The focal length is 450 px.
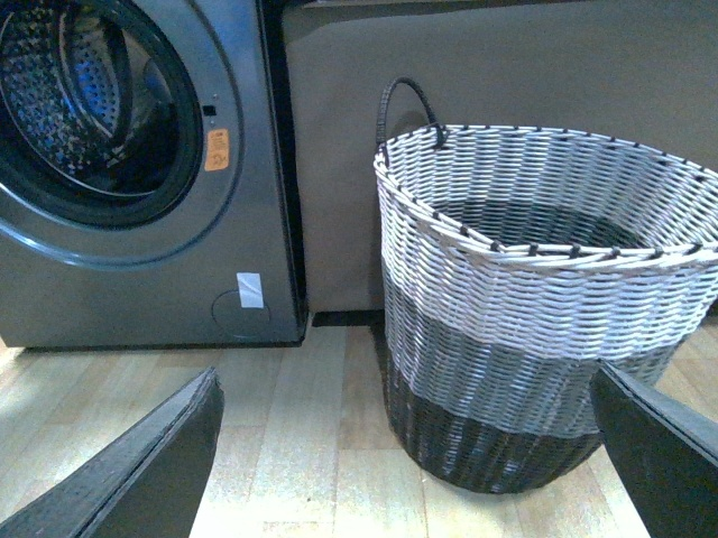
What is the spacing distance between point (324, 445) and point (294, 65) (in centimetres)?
58.8

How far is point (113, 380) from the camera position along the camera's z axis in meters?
0.85

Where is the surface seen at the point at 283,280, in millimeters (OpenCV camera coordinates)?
(-140, 12, 822)

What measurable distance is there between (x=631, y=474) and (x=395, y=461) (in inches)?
25.72

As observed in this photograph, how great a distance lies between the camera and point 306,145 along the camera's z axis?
717mm

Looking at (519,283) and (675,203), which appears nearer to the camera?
(519,283)

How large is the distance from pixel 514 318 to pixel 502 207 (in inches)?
13.62

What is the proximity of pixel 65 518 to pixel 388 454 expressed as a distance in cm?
69.3

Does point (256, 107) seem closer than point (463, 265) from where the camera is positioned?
No

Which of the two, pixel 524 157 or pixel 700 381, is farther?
pixel 700 381

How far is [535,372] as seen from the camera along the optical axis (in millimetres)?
467

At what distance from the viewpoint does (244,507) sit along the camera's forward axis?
631mm

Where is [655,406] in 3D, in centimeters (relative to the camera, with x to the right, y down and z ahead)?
(5.5, 2.5, 8.2)

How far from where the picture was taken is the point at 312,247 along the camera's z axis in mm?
828

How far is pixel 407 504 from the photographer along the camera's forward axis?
63.2 centimetres

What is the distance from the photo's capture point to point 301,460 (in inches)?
27.34

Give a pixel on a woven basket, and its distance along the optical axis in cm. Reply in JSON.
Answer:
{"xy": [505, 314], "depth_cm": 43.9}

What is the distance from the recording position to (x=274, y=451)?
2.325 feet
